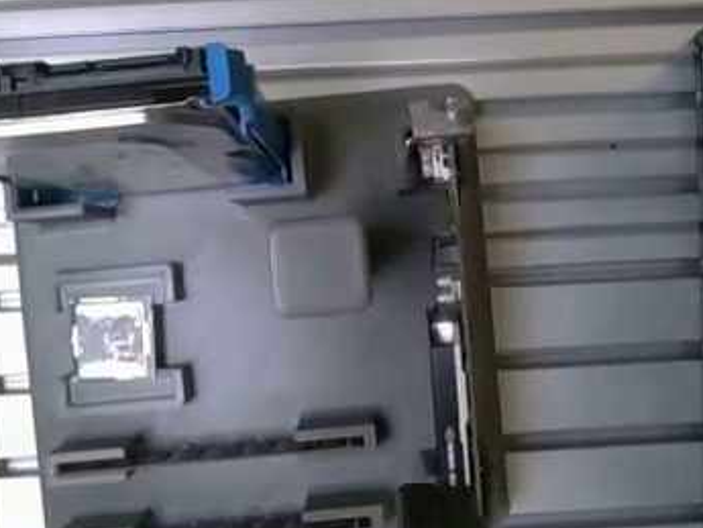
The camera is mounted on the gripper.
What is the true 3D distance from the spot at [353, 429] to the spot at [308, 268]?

13.7 cm.

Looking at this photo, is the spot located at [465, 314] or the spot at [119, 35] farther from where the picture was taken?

The spot at [119, 35].

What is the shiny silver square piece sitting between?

Two raised gray brackets

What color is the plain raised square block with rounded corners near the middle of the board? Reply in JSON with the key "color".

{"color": "gray"}

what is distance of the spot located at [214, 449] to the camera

36.9 cm.

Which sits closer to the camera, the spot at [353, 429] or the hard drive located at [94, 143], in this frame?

The hard drive located at [94, 143].

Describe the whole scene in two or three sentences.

A flat board with molded slots and brackets holds several parts that look like computer components. A larger part with bright blue ends stands at the upper left, a shiny square piece sits at the left, and metallic parts line the right edge. The board rests over a surface with parallel bars or ridges.

